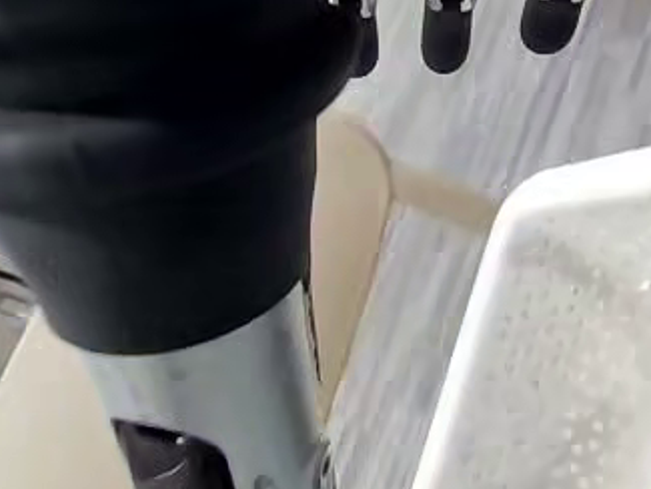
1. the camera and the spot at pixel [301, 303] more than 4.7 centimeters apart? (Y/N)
Y
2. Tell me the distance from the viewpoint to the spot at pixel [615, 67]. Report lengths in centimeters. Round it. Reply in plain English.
From the viewpoint of this photo, the spot at pixel [615, 67] is 108 centimeters away.
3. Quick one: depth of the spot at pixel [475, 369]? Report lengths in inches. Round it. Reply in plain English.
The distance from the camera to the spot at pixel [475, 369] is 12 inches.
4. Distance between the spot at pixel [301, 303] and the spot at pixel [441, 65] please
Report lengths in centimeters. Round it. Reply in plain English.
The straight-line distance between the spot at pixel [301, 303] and the spot at pixel [441, 65] is 14 centimeters.
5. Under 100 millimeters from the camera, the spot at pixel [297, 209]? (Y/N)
Y
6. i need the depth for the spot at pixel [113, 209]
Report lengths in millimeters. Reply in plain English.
Looking through the camera, the spot at pixel [113, 209] is about 54 millimeters away.
